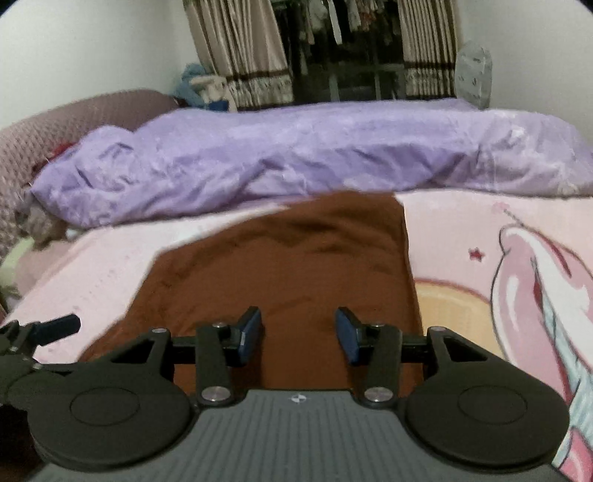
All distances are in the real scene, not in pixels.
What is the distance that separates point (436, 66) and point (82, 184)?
2.580 m

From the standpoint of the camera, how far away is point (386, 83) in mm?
2779

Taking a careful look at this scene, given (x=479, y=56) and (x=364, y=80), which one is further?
(x=364, y=80)

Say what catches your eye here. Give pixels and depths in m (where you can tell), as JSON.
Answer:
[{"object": "dark window", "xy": [334, 56]}, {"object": "garment", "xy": [297, 260]}, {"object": "rumpled purple duvet", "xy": [297, 156], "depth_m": 0.539}, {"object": "mauve quilted headboard", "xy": [74, 119]}]

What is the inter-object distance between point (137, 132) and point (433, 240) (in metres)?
1.314

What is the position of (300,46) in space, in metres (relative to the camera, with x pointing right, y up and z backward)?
(0.033, 2.206, -2.454)

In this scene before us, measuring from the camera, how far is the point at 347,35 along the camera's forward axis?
7.546 feet

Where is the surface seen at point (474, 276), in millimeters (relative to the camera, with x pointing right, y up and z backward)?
(208, -34, -276)

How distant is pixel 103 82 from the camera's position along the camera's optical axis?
1324 millimetres

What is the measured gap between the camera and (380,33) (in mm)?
2272

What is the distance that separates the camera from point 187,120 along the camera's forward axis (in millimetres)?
1360

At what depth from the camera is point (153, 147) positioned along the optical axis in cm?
84.7

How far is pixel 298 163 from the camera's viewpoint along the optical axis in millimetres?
528

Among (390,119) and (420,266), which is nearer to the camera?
(420,266)

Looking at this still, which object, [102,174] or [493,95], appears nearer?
[102,174]

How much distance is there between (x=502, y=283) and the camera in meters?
0.255

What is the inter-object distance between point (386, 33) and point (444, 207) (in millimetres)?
3052

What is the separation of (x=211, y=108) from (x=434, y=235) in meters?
2.201
